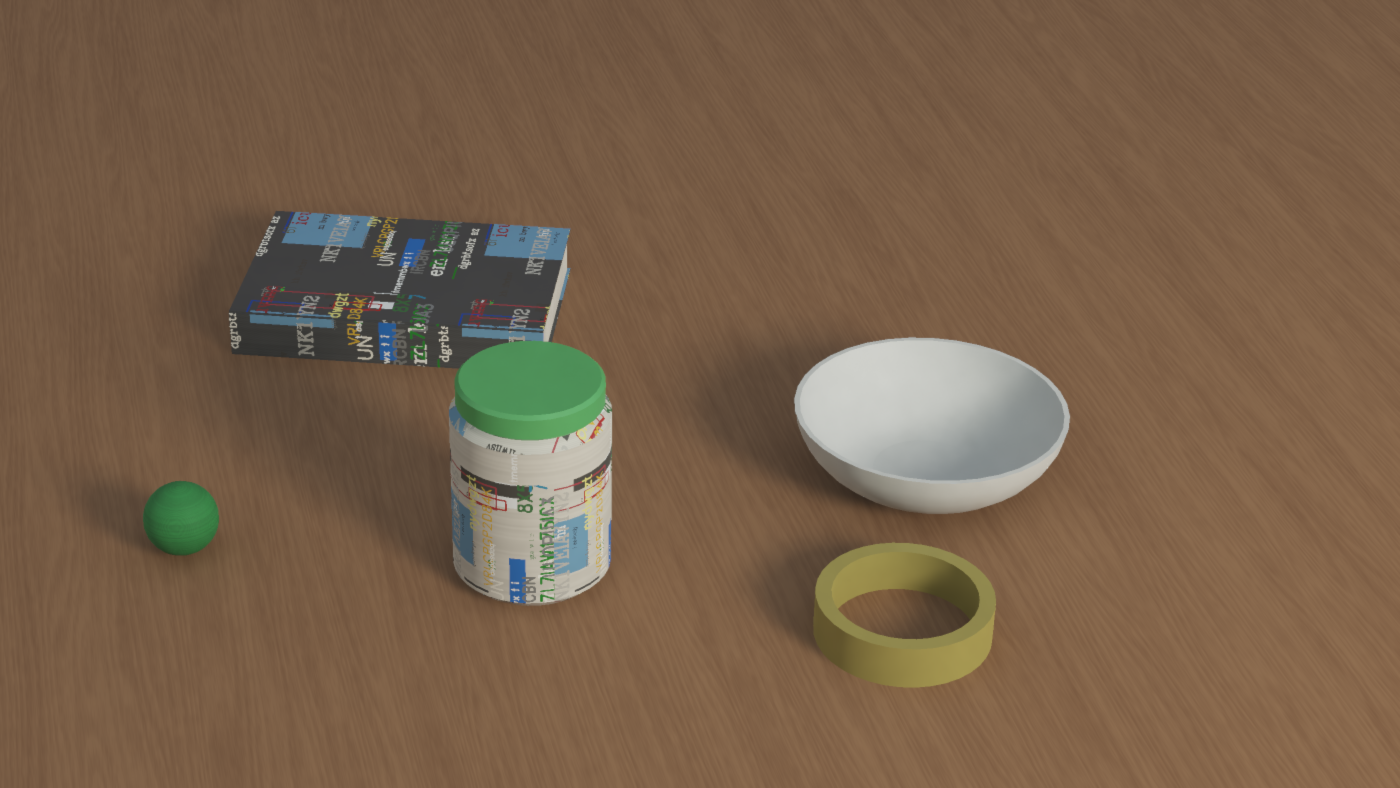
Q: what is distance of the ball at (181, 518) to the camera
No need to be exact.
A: ~1.4 metres
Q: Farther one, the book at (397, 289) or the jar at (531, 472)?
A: the book
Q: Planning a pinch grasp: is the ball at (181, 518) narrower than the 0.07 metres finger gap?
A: yep
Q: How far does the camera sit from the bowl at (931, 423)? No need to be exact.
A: ~1.5 metres
